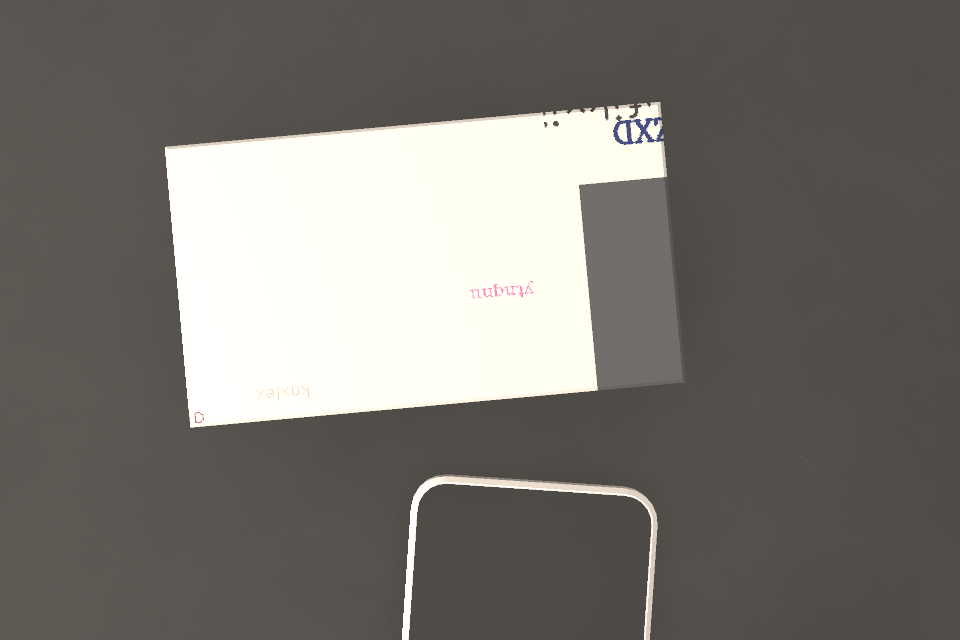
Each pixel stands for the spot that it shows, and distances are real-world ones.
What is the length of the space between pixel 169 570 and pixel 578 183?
0.580 feet

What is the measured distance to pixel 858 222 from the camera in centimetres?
40.2

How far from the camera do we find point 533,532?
0.393m

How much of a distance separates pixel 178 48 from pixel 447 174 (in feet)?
0.404

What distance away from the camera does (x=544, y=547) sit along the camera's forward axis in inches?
15.49

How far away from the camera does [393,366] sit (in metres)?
0.323

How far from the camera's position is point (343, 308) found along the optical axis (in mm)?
323

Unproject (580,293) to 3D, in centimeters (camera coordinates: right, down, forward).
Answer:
(2.4, -0.6, 32.3)

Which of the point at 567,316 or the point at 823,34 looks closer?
the point at 567,316

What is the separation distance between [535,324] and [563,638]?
11.7cm

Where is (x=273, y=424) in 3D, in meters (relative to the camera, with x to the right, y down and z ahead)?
(-0.062, 0.031, 0.402)

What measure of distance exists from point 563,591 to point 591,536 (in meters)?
0.018

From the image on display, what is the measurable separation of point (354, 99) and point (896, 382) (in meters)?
0.183

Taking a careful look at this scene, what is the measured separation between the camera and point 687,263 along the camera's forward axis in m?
0.402

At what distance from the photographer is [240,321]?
1.059 feet

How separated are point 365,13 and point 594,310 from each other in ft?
0.441

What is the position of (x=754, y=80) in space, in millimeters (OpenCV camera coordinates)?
(82, -72, 402)

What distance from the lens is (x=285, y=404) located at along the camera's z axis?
32.3 cm

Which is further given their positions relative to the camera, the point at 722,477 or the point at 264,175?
the point at 722,477

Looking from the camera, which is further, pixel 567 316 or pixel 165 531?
pixel 165 531

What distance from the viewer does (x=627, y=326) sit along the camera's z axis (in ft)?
1.059
